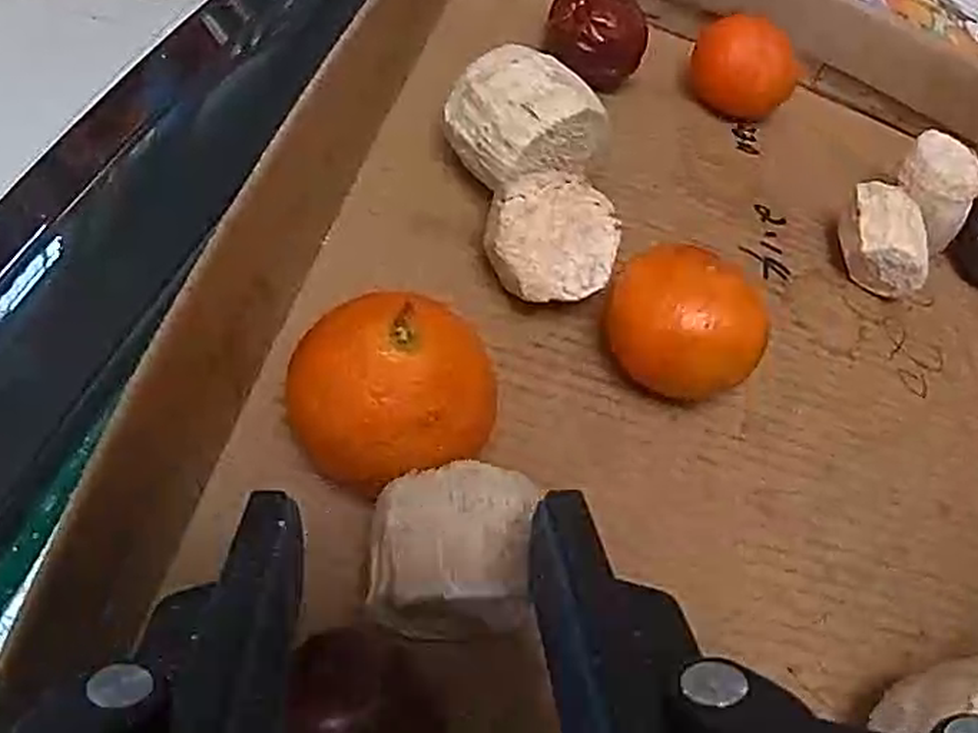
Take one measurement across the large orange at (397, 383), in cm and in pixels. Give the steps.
Actual span ≈ 3.5 cm
Edge pixels: (288, 426), (485, 349)
Span in the image = sqrt((485 - 288)^2 + (426 - 349)^2) = 212 px
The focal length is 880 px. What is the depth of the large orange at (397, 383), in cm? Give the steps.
Distance = focal length * actual span / span in the image = 880 * 3.5 / 212 = 14.5 cm
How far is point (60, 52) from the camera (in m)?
1.366
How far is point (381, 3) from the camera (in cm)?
20.0
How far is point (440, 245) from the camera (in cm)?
19.6
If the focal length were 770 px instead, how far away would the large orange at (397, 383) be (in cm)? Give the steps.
Distance = focal length * actual span / span in the image = 770 * 3.5 / 212 = 12.7 cm
